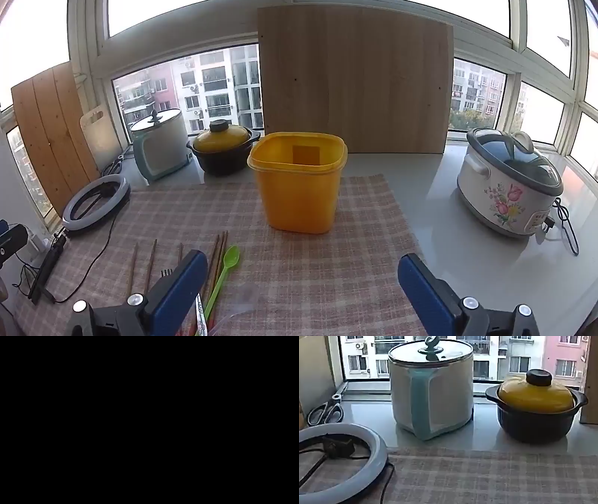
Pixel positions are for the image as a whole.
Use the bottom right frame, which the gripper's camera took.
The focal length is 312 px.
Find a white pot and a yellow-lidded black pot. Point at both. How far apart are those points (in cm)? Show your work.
White pot: at (434, 389), depth ≈ 53.0 cm
Yellow-lidded black pot: at (535, 404), depth ≈ 55.0 cm
Gap in the image plane ≈ 17.9 cm
Depth gap = 55.0 - 53.0 = 2.0 cm
Straight-line distance = sqrt(gap in the image plane^2 + depth gap^2) = sqrt(17.9^2 + 2.0^2) = 18.0 cm
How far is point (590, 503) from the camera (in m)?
0.456
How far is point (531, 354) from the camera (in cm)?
73.8
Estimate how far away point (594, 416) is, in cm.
66.3
